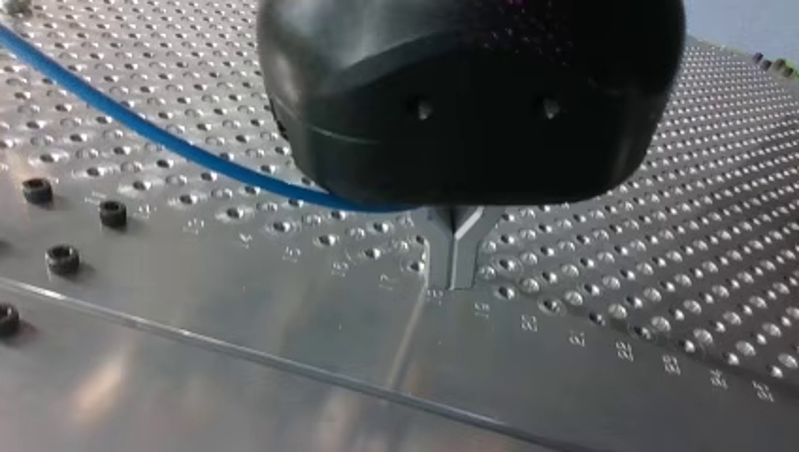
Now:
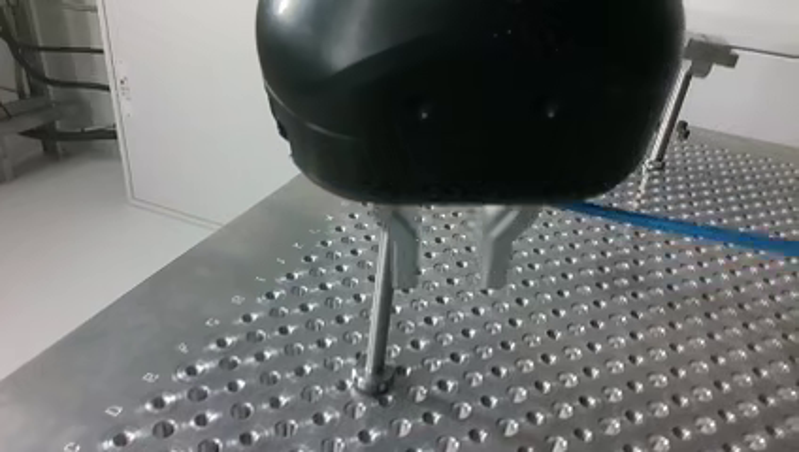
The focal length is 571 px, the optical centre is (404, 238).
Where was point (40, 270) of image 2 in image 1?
out of view
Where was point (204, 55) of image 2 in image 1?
out of view
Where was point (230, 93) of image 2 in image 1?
out of view
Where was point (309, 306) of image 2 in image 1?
out of view
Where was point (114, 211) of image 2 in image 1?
out of view
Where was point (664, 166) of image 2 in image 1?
out of view
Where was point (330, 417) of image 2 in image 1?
out of view
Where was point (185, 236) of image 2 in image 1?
out of view
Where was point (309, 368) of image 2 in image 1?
out of view
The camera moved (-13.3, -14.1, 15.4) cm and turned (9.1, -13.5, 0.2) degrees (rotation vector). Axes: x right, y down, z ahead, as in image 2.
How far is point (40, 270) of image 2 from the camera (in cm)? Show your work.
Match in image 1: out of view, so can't triangulate
Estimated depth ~ 138.6 cm
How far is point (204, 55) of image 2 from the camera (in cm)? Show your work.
Match in image 1: out of view, so can't triangulate
Estimated depth ~ 136.7 cm
